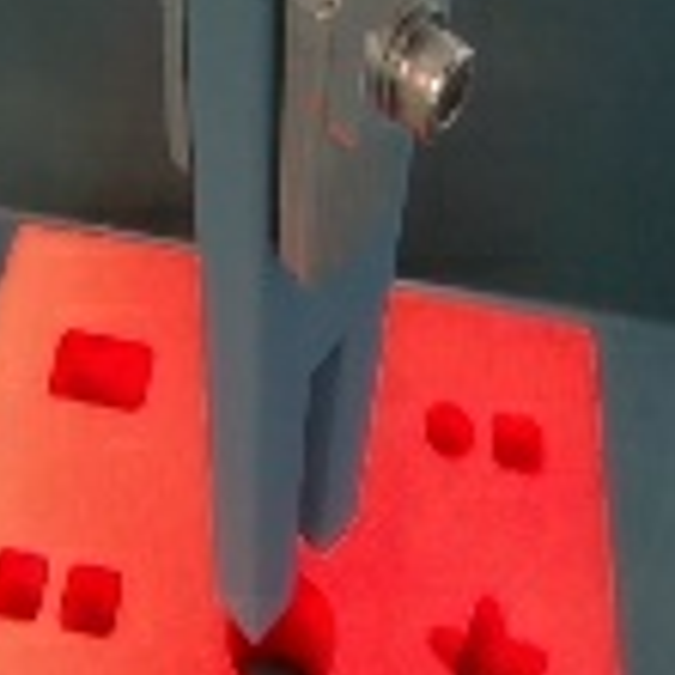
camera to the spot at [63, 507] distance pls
approx. 31.6 cm
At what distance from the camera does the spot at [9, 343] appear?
approx. 34.5 cm
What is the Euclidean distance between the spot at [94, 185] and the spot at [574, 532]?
approx. 23.9 cm
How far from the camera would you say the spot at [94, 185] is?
approx. 43.2 cm
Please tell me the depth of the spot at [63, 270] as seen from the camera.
approx. 36.4 cm
